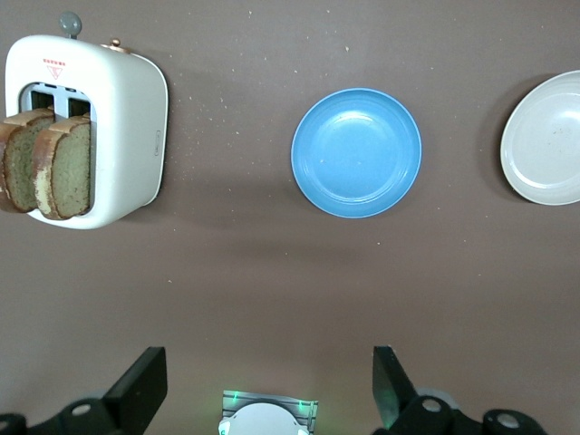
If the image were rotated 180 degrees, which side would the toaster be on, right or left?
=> right
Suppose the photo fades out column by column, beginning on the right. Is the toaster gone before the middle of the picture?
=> no
